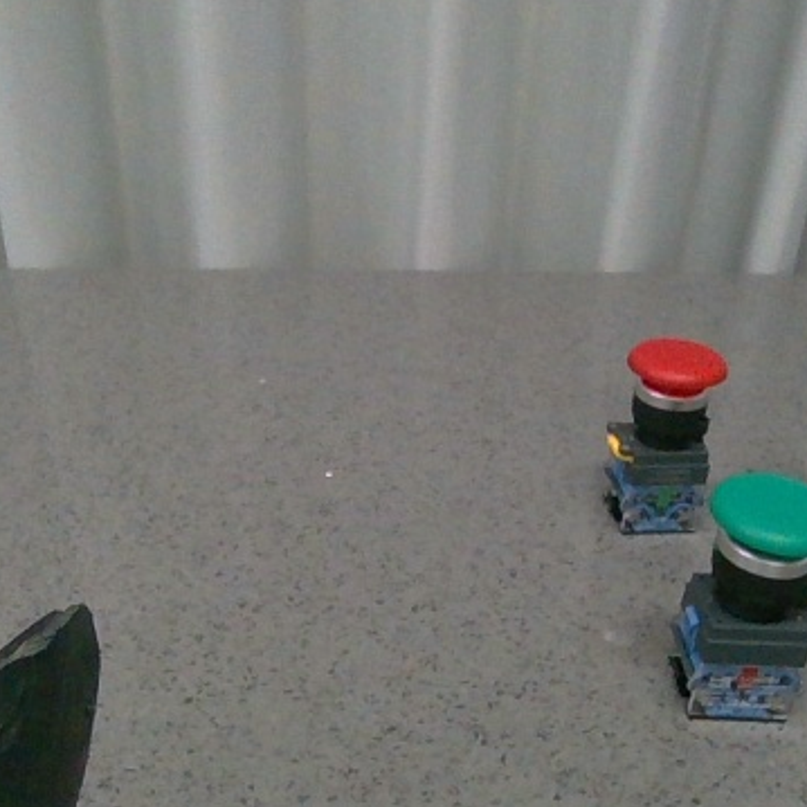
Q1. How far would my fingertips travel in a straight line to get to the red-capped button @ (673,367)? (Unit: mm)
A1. 269

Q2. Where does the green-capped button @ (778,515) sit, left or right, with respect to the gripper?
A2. right

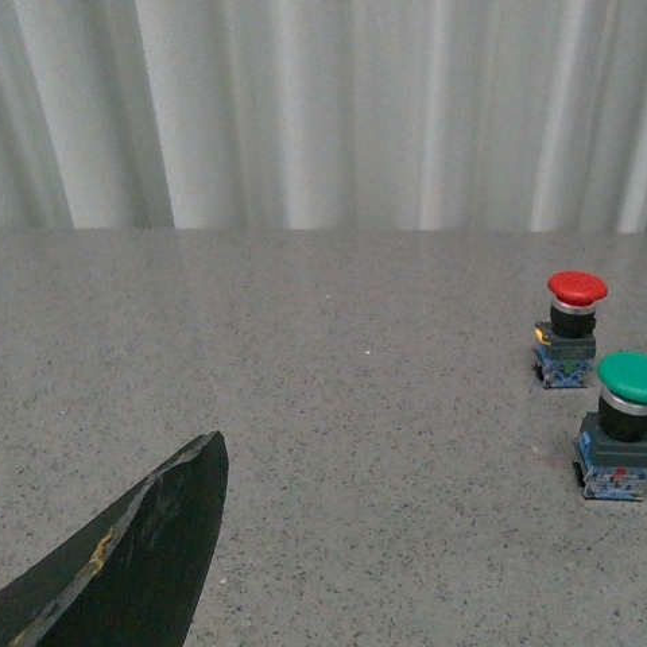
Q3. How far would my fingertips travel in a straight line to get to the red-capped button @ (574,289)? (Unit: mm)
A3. 270

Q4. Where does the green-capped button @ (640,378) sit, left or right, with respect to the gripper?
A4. right

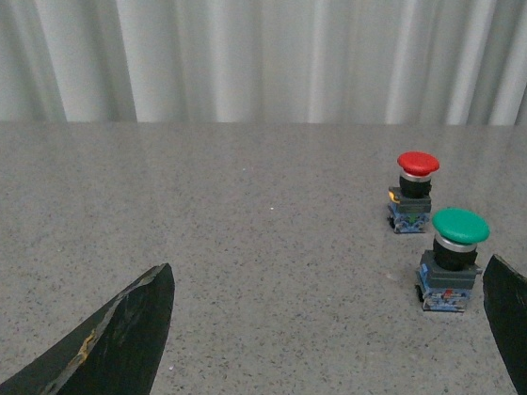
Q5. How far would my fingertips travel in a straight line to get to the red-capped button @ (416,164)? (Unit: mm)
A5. 270

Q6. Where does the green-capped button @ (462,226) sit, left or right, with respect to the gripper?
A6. right

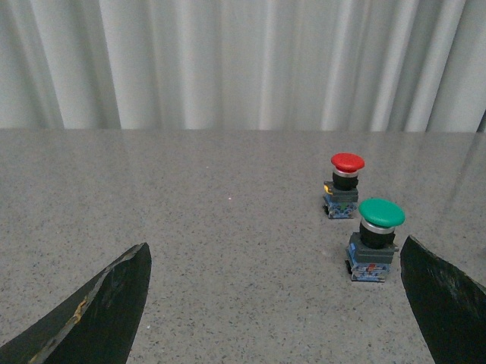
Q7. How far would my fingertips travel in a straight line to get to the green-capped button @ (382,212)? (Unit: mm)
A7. 196

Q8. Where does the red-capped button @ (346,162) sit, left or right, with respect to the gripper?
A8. right

